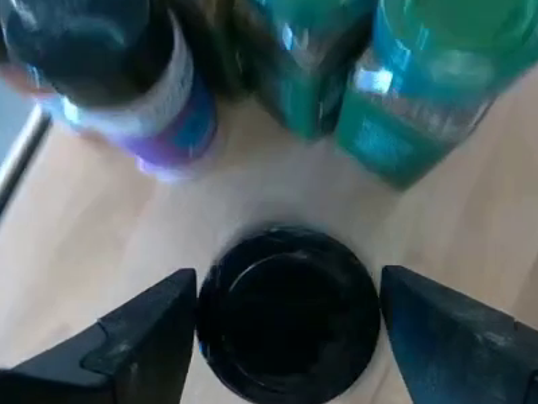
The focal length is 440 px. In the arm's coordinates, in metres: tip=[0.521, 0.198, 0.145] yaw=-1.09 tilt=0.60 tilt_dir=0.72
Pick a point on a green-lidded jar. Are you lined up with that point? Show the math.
Green-lidded jar: pixel (398, 132)
Spot straight below the gripper: (285, 285)
Gap right in the picture ~ 0.036 m
Gap up in the picture ~ 0.051 m
Picture right, in the arm's axes = (cos(yaw), sin(yaw)) = (cos(-1.09), sin(-1.09)) = (0.462, -0.887)
Picture up, in the arm's axes = (-sin(yaw), cos(yaw)) = (0.887, 0.462)
Move = gap right * picture right + gap up * picture up = 0.036 * (0.462, -0.887) + 0.051 * (0.887, 0.462) = (0.062, -0.008) m
Goal = tip + move = (0.521, 0.198) + (0.062, -0.008) = (0.583, 0.190) m
Distance to move = sqrt(0.062**2 + (-0.008)**2) = 0.063 m
Lined up (within 0.02 m)? 0.063 >= 0.02, so no
